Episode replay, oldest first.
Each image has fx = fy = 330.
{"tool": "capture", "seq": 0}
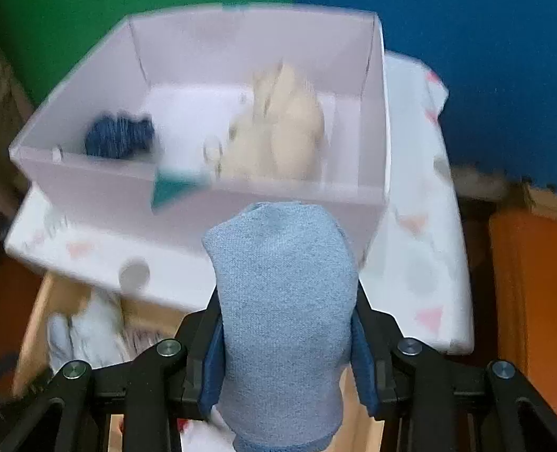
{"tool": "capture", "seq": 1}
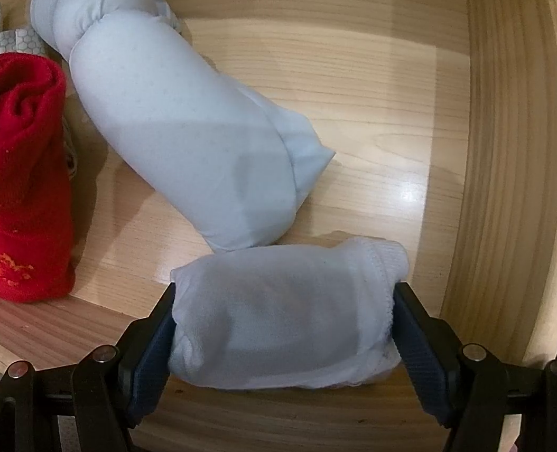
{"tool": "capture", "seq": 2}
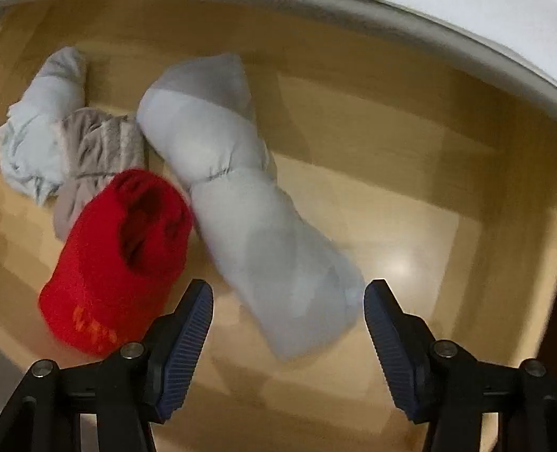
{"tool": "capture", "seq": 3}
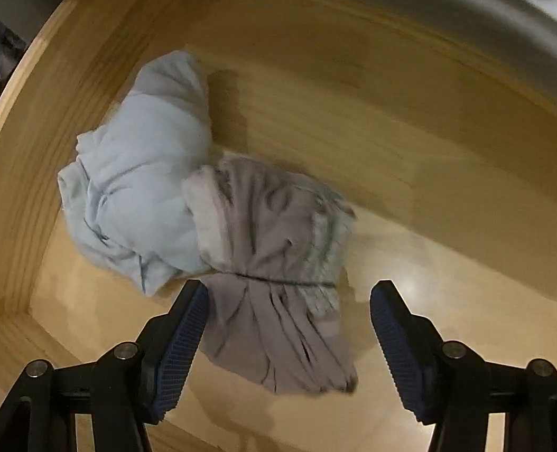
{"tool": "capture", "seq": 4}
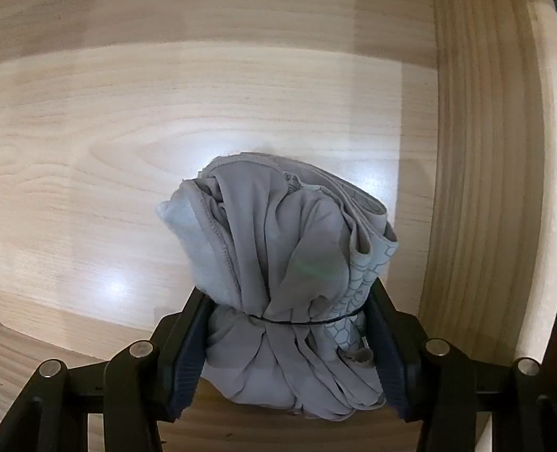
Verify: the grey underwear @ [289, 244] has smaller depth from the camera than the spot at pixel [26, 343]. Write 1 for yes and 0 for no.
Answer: 1
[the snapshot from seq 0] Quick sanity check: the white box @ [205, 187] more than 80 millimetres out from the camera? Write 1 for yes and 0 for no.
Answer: 1
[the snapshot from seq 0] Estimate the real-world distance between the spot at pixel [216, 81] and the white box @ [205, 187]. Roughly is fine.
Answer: Close to 261 millimetres.
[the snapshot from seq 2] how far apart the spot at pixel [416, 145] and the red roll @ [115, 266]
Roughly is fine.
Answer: Close to 193 millimetres.
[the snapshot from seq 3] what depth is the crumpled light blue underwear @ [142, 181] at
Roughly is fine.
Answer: It's 142 millimetres away.
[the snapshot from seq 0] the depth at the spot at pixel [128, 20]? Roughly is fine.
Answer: Estimated at 314 millimetres.
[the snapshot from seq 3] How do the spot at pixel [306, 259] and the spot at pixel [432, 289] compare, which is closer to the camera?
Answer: The spot at pixel [306, 259], by the look of it.
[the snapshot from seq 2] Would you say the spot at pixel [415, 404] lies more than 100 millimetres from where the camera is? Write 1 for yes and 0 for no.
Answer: 0
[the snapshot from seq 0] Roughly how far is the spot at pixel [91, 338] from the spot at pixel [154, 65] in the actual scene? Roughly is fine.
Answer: About 368 millimetres.
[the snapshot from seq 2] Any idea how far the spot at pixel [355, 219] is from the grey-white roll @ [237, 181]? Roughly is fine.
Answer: approx 81 millimetres
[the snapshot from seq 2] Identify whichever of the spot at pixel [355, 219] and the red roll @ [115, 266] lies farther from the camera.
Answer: The spot at pixel [355, 219] is more distant.
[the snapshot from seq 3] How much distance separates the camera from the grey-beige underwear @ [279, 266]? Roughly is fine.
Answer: Its depth is about 141 millimetres.
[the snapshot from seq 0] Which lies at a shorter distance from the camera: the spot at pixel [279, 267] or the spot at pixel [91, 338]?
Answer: That would be the spot at pixel [279, 267].
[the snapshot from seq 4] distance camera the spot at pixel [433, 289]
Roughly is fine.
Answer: Somewhere near 148 millimetres.
